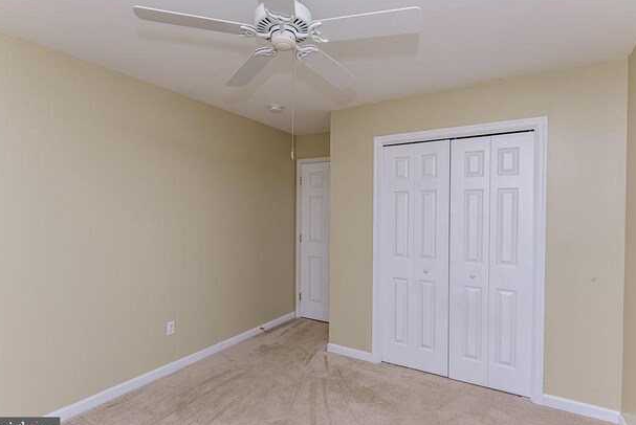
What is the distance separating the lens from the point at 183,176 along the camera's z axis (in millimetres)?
3175

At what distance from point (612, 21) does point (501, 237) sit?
1.47 metres

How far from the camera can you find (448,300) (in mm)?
2950

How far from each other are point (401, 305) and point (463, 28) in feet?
7.23

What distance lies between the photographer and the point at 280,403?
254 cm

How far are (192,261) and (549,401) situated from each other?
303 cm

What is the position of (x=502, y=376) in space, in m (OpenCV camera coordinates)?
(1.42, 1.26, 2.70)

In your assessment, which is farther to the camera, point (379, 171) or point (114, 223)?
point (379, 171)

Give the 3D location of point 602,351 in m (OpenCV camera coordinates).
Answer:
(1.89, 0.92, 2.33)

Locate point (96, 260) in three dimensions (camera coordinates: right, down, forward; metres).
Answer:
(-1.56, 0.34, 2.54)

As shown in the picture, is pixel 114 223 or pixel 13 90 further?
pixel 114 223

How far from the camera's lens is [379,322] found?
325 centimetres

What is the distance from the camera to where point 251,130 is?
154 inches

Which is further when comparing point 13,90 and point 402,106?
point 402,106

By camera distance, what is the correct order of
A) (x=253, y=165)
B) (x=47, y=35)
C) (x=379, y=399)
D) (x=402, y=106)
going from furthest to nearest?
(x=253, y=165), (x=402, y=106), (x=379, y=399), (x=47, y=35)

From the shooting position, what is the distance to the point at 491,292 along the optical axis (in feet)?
9.05

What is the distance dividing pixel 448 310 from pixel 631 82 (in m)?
2.00

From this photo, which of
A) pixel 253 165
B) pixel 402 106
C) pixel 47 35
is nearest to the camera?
pixel 47 35

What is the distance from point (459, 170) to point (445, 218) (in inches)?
16.1

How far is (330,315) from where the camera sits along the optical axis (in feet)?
11.5

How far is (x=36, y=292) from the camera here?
222 cm

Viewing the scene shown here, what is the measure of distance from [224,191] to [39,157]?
157cm

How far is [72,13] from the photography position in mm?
1886
